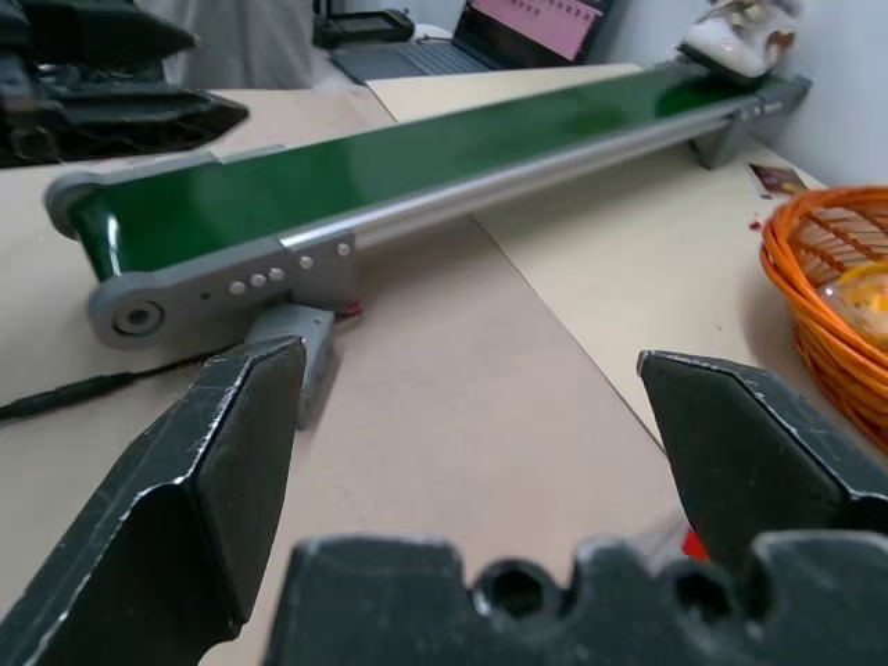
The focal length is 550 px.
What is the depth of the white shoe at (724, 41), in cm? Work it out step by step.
Physical size ~ 10.5 cm
Edge pixels: (684, 41), (792, 41)
Size in pixels = 792 - 684 = 108 px
Distance = focal length * physical size / size in pixels = 550 * 10.5 / 108 = 53.5 cm
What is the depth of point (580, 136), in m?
0.414
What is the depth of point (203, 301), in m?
0.259
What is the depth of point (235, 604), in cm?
6.6
